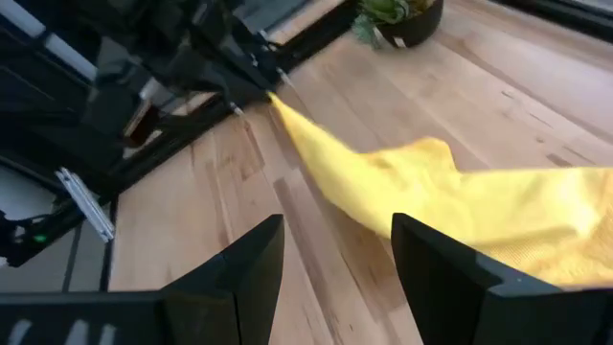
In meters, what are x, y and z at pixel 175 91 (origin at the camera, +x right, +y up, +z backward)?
(-0.103, 0.062, -0.235)

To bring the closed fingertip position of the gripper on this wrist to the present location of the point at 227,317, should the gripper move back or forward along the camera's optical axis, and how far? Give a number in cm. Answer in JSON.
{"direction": "back", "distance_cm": 5.6}

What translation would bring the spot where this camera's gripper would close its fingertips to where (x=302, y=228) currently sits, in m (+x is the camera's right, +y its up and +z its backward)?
(-0.022, -0.048, -0.271)

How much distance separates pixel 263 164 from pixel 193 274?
1.365 ft

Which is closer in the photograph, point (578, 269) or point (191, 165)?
point (578, 269)

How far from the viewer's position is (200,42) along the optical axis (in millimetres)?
229

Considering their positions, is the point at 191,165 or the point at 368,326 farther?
the point at 191,165

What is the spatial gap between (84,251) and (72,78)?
2.79 m

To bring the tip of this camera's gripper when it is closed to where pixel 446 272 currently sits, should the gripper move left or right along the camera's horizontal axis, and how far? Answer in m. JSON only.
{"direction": "right", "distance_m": 0.020}

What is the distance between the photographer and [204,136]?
0.60 metres

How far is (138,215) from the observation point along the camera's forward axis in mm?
557

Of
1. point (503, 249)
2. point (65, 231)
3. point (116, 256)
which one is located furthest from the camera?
point (65, 231)

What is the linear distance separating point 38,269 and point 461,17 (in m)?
0.89

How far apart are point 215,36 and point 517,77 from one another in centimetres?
33.7

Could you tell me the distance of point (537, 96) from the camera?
334 millimetres

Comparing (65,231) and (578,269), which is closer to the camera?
(578,269)

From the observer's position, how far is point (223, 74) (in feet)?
0.85

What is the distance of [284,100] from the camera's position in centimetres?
54.4

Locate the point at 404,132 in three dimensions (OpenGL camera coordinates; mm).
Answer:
(116, 51, -389)

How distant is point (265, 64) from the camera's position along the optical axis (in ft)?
1.90

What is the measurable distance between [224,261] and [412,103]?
388mm

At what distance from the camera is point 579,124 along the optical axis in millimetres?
299

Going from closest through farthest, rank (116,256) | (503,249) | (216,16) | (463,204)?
(216,16), (503,249), (463,204), (116,256)

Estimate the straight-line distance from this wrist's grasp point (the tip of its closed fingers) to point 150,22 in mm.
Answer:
212

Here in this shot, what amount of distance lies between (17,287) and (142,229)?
32.6 cm

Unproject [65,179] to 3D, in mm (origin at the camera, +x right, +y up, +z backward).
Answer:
(-441, -11, -551)

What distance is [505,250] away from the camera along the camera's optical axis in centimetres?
26.5
